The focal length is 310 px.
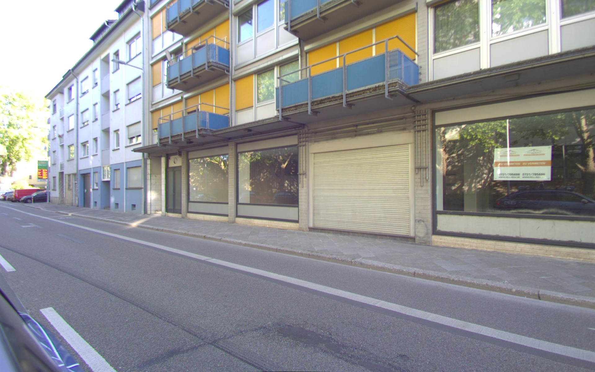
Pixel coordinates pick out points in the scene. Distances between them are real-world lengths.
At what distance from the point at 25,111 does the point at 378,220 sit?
335 feet

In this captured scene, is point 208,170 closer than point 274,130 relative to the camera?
No

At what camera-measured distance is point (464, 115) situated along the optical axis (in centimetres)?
736

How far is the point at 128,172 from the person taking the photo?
69.0 feet

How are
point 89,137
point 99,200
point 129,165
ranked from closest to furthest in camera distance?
point 129,165 < point 99,200 < point 89,137

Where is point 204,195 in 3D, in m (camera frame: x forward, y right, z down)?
(16.57, -4.72, 0.53)

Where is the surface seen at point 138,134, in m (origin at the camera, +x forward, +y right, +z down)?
(19.77, -9.85, -3.16)

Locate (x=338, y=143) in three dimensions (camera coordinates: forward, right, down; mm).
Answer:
(9746, 1436, -1263)

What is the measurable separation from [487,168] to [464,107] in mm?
7643

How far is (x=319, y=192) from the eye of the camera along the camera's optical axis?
10195mm

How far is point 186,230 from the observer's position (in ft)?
39.0

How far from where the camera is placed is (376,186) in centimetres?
889

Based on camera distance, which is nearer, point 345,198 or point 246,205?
point 345,198

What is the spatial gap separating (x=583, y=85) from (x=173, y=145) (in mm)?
14641

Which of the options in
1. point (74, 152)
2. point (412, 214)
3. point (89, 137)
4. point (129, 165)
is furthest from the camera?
point (74, 152)

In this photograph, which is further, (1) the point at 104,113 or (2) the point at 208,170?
(1) the point at 104,113

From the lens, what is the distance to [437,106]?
774 cm

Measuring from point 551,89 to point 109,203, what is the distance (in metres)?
25.4

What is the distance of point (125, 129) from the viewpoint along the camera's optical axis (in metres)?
21.1

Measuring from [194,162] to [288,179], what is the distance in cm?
739

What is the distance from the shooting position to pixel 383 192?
8.72 m

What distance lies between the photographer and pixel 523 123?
7485mm

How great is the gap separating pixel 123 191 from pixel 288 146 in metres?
15.5
